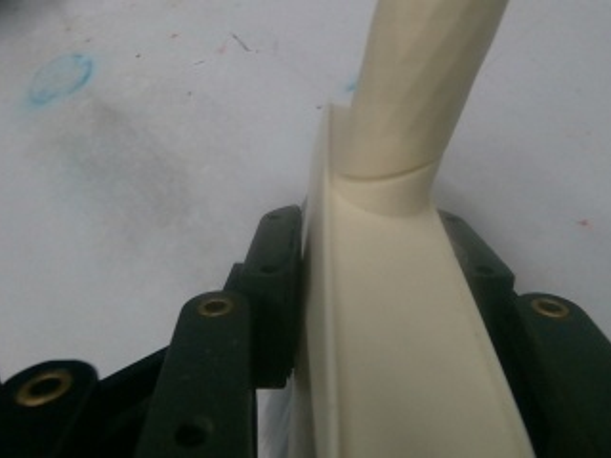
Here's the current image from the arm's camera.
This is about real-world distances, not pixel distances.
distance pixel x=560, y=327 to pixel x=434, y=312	2 centimetres.
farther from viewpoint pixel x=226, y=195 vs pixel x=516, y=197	Pixel x=226, y=195.
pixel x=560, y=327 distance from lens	6 centimetres.
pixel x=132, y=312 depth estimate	20 centimetres.
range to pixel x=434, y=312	7 centimetres.
